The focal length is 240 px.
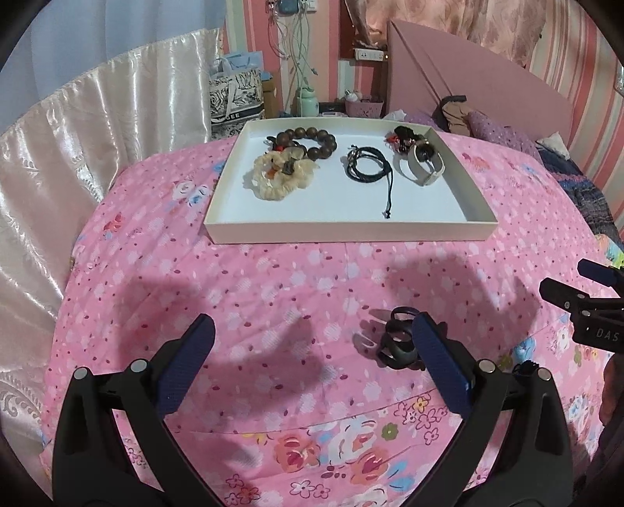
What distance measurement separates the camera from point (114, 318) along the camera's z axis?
0.595 feet

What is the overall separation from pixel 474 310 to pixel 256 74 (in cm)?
91.5

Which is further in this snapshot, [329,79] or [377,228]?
[329,79]

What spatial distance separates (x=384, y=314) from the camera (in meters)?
0.204

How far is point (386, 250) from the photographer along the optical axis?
246 millimetres

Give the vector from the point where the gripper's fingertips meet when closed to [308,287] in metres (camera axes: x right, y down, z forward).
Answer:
(-0.002, 0.001, 0.092)

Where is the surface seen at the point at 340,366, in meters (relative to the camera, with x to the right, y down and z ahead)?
(0.024, 0.095, 0.179)

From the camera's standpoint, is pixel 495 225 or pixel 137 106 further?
pixel 137 106

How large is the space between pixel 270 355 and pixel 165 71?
2.170ft

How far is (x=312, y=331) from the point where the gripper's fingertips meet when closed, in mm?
76

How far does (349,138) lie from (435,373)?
382 mm

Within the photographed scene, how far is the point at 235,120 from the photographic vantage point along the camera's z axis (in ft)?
2.444

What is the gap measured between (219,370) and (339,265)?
149 mm

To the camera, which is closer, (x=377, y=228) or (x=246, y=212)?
(x=377, y=228)

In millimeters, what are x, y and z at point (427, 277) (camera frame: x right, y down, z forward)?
(118, 29, 225)

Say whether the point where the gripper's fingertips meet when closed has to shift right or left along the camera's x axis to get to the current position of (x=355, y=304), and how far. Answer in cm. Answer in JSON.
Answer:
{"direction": "right", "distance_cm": 4.0}

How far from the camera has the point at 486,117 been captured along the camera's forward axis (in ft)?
2.778

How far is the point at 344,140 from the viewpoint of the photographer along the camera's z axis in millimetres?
373

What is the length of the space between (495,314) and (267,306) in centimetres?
23.6

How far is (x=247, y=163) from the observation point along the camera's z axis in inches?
13.25

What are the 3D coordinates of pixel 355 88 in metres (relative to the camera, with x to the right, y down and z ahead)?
(0.235, -0.858, 1.073)

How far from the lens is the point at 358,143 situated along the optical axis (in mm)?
368

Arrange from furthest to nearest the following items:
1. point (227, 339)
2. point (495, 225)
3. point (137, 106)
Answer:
point (137, 106), point (495, 225), point (227, 339)

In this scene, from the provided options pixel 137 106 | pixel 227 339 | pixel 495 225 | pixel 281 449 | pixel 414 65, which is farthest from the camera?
pixel 414 65

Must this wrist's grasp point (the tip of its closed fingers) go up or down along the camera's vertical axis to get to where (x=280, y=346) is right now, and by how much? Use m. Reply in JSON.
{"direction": "down", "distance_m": 0.047}

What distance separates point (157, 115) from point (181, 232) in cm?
44.7

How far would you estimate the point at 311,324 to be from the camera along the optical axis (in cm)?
20.1
